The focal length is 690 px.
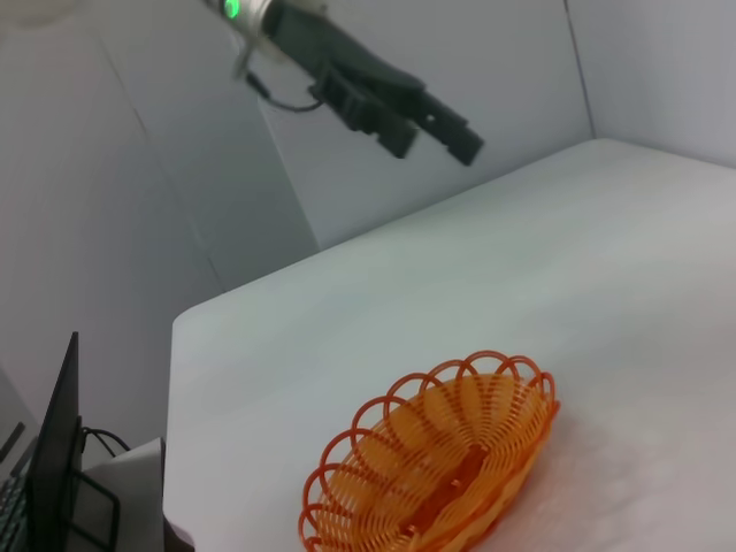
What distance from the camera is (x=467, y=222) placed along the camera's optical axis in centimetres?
81.2

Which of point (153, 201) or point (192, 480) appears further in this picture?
point (153, 201)

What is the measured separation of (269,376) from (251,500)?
6.60 inches

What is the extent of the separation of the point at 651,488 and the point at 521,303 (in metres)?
0.243

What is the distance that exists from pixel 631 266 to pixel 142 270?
3.035ft

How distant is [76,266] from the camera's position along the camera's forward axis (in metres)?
1.236

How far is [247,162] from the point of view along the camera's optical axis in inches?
48.37

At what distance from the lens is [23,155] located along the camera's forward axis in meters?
1.156

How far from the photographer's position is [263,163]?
1.235 m

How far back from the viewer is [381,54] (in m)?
0.838

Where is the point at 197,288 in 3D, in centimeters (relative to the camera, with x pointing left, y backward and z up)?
(33.1, -129.4, -1.9)

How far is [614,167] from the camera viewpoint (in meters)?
0.807

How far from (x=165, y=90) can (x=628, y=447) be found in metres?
0.992

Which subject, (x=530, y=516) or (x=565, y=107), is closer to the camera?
(x=530, y=516)

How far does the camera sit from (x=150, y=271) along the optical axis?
1.265 m

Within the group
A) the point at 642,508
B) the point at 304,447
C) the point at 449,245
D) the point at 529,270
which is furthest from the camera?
the point at 449,245

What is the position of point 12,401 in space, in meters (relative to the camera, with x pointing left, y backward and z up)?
(0.674, -1.304, -0.230)

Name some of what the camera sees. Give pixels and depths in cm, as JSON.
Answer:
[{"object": "basket", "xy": [435, 464], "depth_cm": 44.9}, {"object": "dark screen", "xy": [61, 459], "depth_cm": 81.0}, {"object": "table", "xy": [461, 265], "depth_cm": 71.1}]
